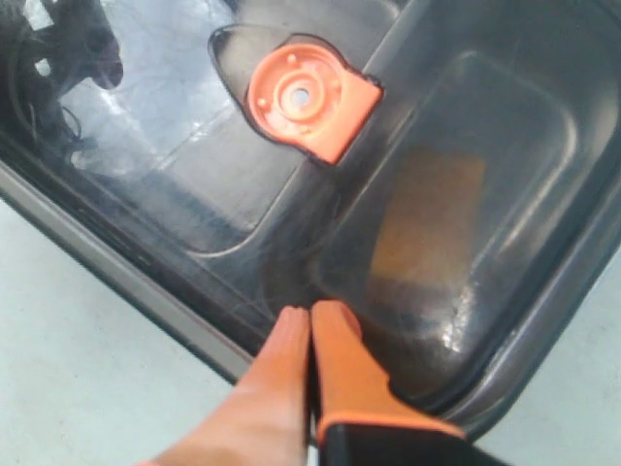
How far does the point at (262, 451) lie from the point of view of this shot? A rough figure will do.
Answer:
6 centimeters
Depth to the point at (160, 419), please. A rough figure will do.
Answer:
21 centimeters
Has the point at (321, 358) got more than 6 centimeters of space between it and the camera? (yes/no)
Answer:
Yes
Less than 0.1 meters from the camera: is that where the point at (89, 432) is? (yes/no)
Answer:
No
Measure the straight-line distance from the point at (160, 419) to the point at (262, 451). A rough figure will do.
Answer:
17 centimeters
